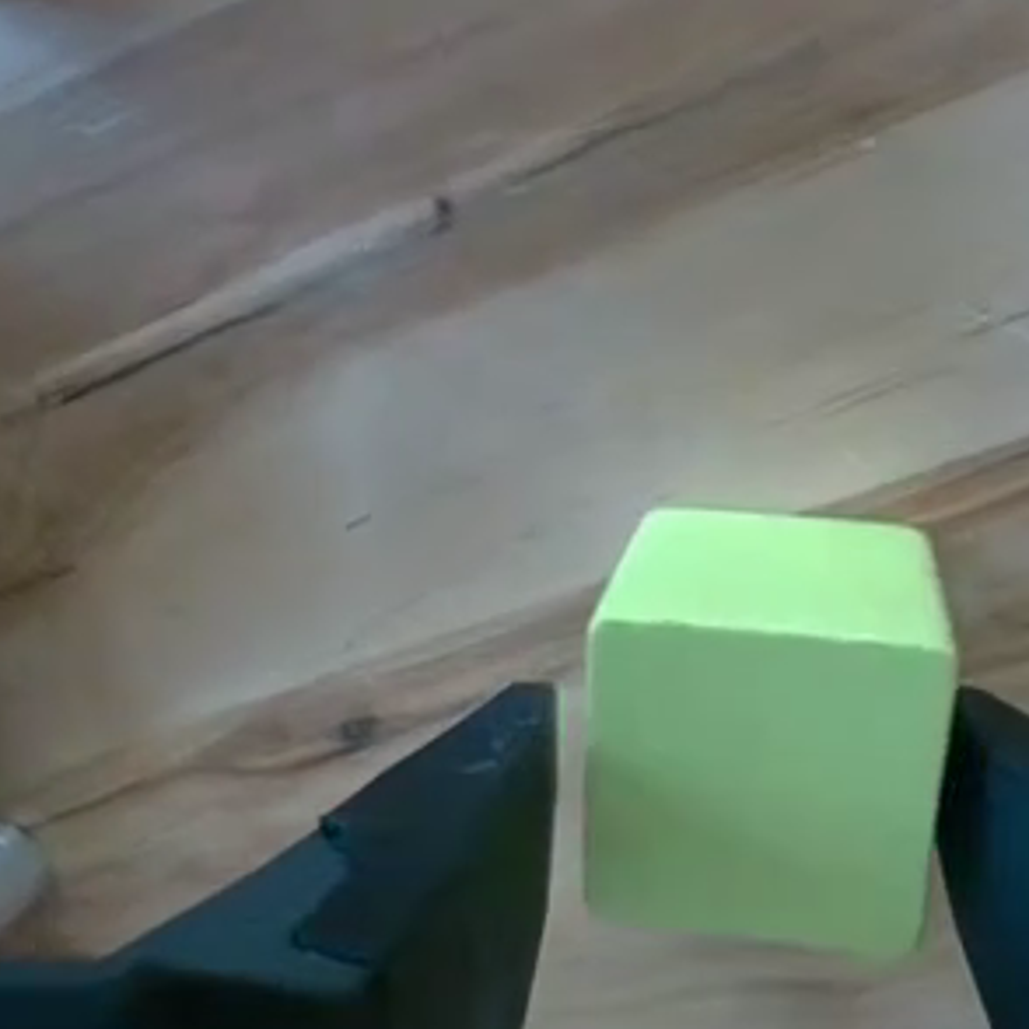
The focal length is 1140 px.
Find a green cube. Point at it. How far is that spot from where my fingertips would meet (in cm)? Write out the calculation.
Where the fingertips would meet: at (764, 745), depth ≈ 11.0 cm
Green cube: at (768, 726), depth ≈ 9.1 cm
Forward = object depth − fingertip depth = 9.1 − 11.0 = -1.9 cm
Right of the fingertips ≈ -0.1 cm
Down from the fingertips ≈ -0.5 cm
Straight-line distance = √(forward² + right² + down²) = √((-1.9)² + (-0.1)² + (-0.5)²) = 2.0 cm
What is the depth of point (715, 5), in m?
0.105
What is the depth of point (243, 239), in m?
0.120
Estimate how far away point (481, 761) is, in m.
0.086
